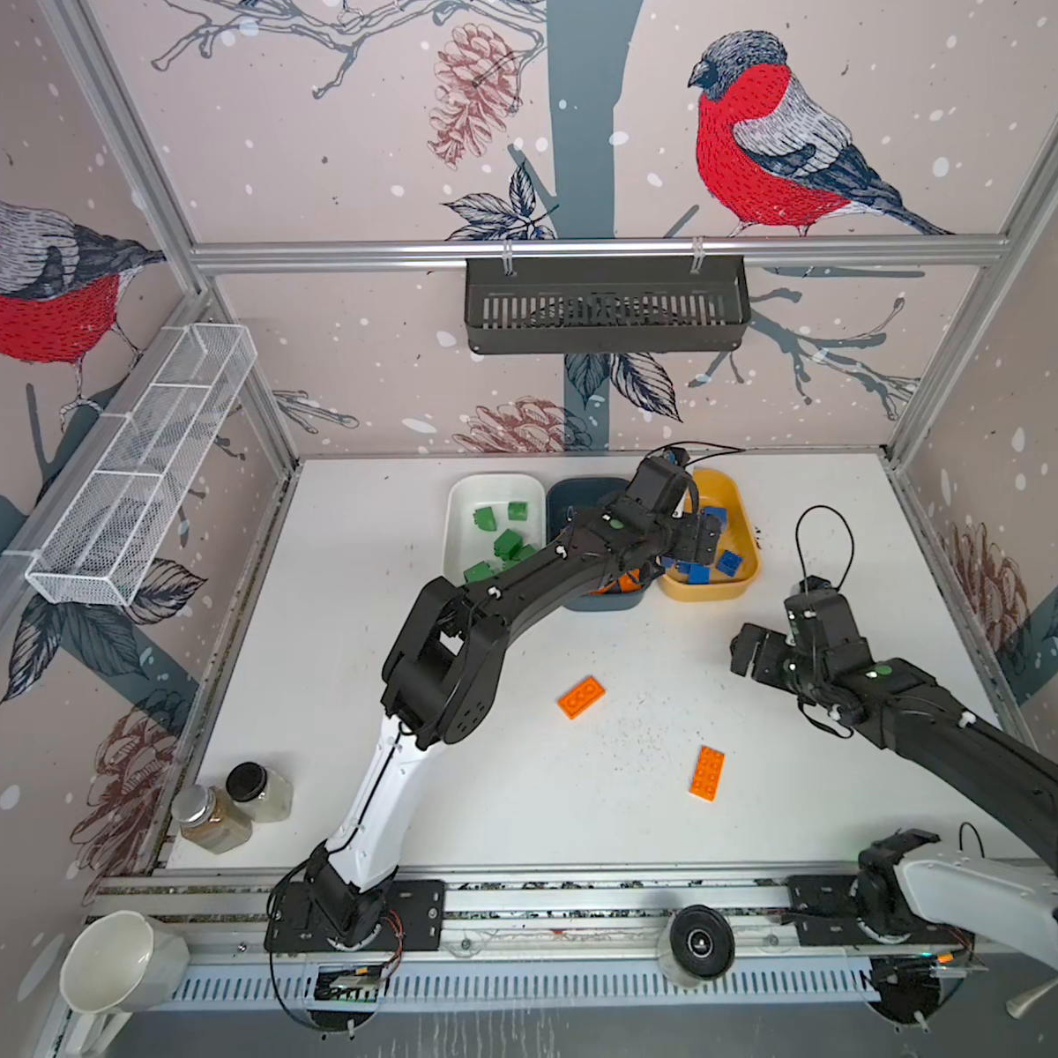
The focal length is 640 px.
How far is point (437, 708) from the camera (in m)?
0.559
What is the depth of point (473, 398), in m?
1.177
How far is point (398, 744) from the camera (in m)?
0.589
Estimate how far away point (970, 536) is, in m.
1.060
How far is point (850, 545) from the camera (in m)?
0.757
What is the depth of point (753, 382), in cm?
116.6
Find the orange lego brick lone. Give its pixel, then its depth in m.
(710, 763), 0.856 m
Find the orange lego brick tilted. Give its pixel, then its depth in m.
(587, 692), 0.920 m
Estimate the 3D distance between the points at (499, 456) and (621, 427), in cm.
24.6
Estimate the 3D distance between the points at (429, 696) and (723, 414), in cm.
85.5
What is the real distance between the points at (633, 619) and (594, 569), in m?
0.366
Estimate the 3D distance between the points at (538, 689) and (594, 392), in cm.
54.9
